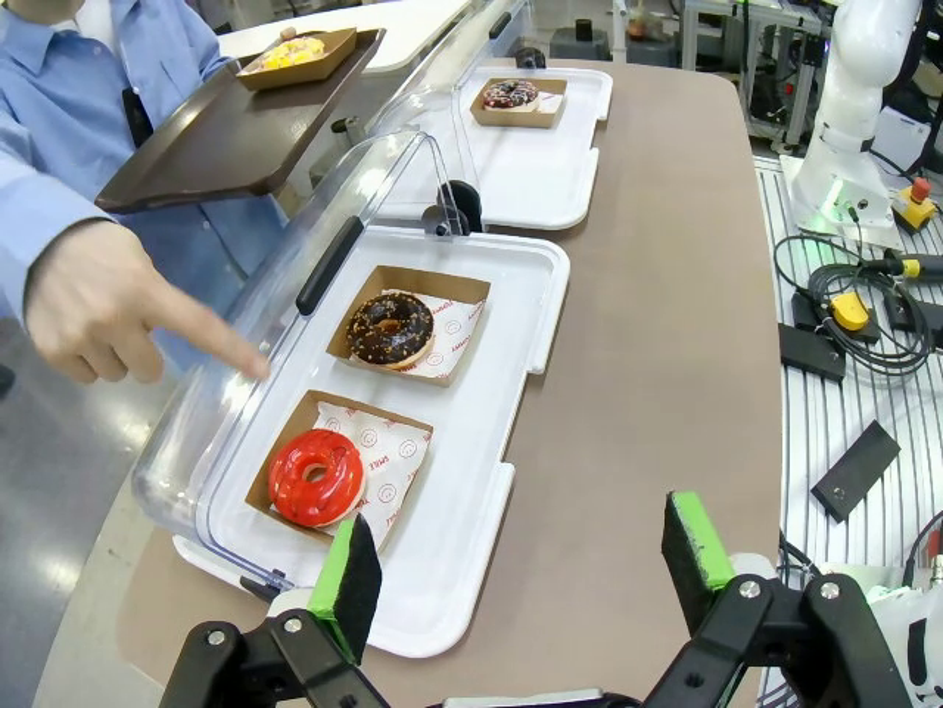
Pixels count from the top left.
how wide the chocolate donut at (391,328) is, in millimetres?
about 91 millimetres
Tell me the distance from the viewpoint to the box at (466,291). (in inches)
about 22.9 inches
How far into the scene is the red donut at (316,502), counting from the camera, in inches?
about 17.2 inches
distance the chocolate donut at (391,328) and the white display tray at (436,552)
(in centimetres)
about 23.5 centimetres
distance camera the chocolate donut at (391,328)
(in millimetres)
about 551 millimetres
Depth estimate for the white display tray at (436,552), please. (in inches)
about 17.0 inches
